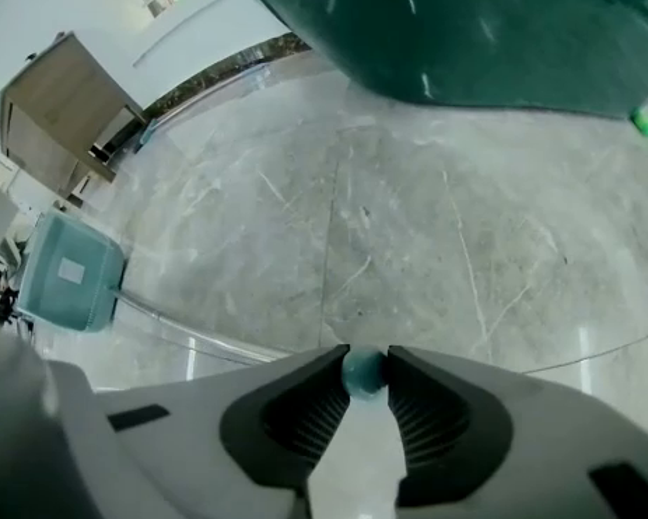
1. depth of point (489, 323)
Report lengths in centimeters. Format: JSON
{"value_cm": 18.1}
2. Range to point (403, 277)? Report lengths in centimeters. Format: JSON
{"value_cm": 23.3}
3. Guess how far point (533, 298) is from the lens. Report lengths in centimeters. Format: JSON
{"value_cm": 16.7}
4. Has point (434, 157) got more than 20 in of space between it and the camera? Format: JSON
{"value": false}
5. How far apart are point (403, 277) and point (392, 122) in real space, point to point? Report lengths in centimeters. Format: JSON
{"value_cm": 29.4}
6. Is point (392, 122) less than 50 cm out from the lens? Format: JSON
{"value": true}
